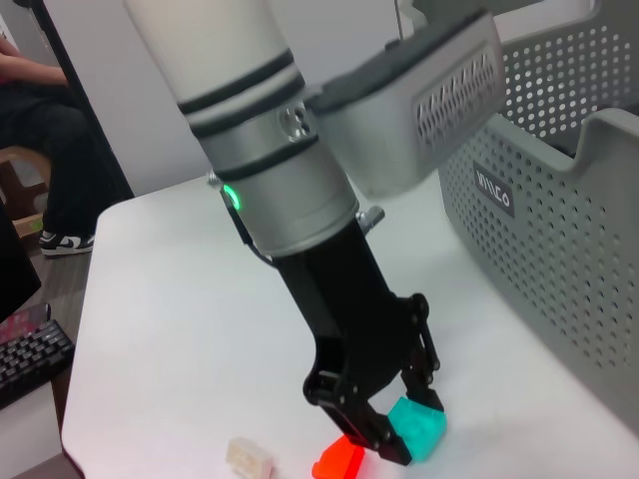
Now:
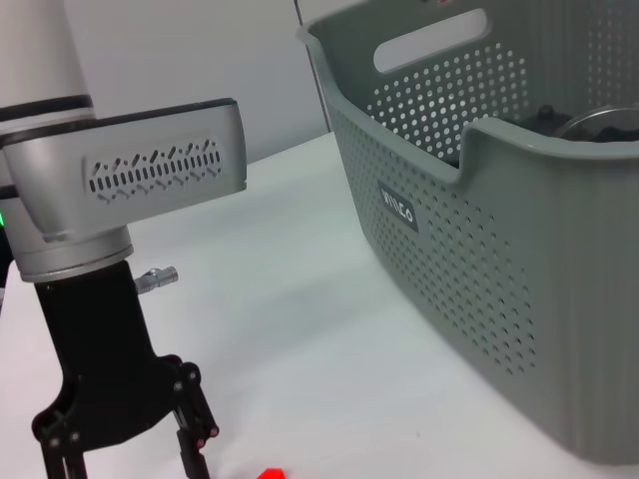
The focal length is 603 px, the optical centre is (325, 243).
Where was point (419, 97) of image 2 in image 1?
[516, 77]
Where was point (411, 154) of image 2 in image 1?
[519, 137]
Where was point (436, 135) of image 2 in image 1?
[530, 117]
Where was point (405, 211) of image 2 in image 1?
[502, 195]
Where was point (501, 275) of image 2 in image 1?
[605, 268]
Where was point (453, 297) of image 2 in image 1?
[545, 286]
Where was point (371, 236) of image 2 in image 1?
[456, 216]
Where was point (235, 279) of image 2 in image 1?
hidden
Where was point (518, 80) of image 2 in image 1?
[621, 65]
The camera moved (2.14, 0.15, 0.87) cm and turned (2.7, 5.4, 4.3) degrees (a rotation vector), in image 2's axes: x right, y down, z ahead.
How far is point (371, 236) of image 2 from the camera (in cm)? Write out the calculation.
In image 1: (456, 216)
Lens distortion: small
Without the rotation = (456, 216) rotated by (-2.7, -5.4, -4.3) degrees = (396, 237)
Disparity in x = 396 - 371 = 25 px
Pixels from centre = 396 - 325 = 71 px
Depth = (focal length * move right - pixels from centre * move ahead) / disparity = (603 * 2.14 - 71 * 0.87) / 25 = (1290.42 - 61.77) / 25 = 1228.65 / 25 = 49.1 cm
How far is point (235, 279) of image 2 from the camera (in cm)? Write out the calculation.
In image 1: hidden, so can't triangulate
Depth ~ 55.0 cm
